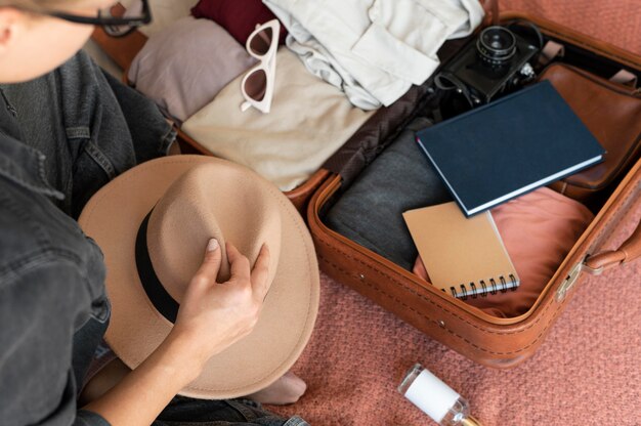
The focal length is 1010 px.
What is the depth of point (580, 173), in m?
1.372
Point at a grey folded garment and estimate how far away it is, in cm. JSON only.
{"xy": [389, 199], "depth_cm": 138.4}
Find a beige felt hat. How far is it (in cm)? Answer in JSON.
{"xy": [173, 250], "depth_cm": 113.1}
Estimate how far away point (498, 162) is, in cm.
137.7
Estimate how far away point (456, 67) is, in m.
1.454
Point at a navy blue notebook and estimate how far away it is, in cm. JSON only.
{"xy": [509, 146], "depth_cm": 138.9}
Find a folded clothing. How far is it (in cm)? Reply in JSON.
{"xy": [283, 128], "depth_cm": 140.4}
